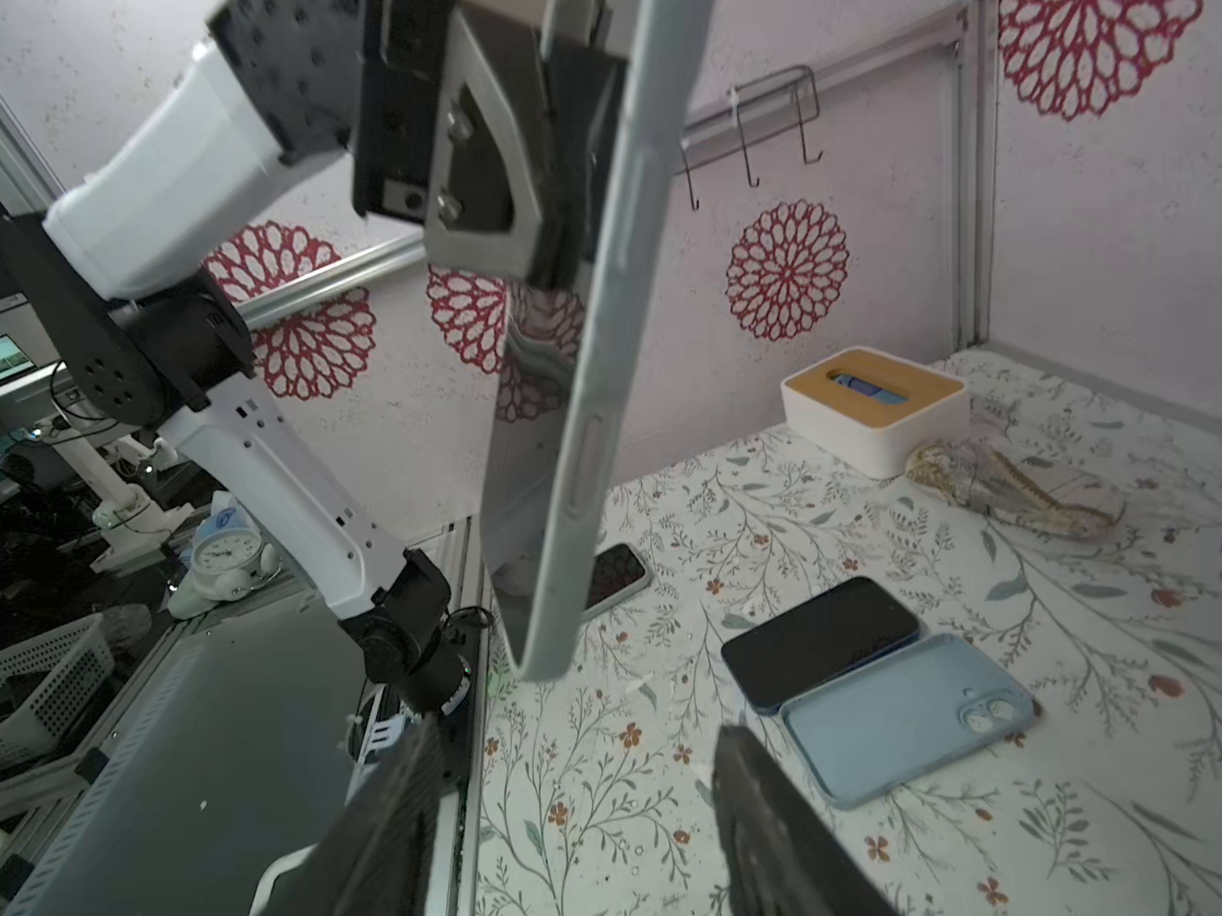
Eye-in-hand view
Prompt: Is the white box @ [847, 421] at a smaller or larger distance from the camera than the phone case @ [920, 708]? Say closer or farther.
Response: farther

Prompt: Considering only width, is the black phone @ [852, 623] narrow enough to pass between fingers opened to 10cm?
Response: yes

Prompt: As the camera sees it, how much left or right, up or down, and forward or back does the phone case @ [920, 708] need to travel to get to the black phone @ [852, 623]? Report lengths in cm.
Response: left by 1.6cm, then up by 3.8cm, then forward by 6.2cm

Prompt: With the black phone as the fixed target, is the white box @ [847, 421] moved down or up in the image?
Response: down

